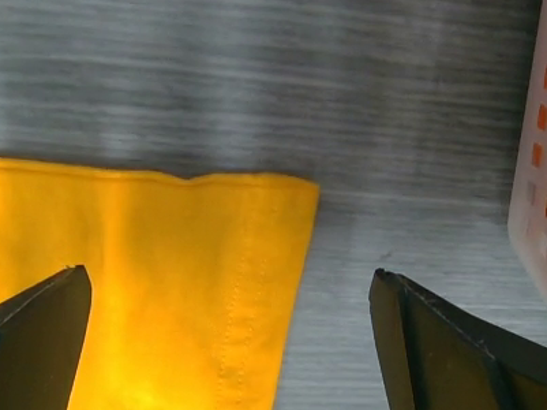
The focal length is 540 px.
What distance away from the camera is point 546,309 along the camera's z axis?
0.199m

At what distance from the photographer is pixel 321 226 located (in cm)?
17.1

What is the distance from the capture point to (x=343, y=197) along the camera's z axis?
0.170 m

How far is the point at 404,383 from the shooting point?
0.127m

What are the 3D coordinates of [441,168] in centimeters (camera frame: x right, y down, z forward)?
(5.3, -1.1, 17.3)

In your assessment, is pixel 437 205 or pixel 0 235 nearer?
pixel 0 235

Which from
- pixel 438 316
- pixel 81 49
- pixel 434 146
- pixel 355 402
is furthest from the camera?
pixel 355 402

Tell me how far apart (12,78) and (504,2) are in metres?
0.140

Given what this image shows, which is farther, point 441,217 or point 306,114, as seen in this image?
point 441,217

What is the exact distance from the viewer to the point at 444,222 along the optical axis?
0.179 metres

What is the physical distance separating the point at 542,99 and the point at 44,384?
14.5 cm

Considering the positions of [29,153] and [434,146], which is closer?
[29,153]

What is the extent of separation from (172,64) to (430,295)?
90 millimetres

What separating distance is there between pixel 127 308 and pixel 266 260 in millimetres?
47

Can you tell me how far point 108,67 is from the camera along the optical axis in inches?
5.67

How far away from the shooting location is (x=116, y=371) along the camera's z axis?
17.4cm

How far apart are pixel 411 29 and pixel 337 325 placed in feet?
0.321

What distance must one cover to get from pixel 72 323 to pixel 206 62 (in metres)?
0.078

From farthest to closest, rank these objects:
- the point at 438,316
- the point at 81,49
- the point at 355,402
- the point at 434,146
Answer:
the point at 355,402
the point at 434,146
the point at 81,49
the point at 438,316

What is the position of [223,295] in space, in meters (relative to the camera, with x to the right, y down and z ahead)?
(-0.017, 0.030, 0.173)

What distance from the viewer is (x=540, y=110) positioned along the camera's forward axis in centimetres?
15.1

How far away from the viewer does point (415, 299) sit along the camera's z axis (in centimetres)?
12.2

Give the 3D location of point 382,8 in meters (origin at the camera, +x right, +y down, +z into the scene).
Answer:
(0.030, -0.055, 0.153)
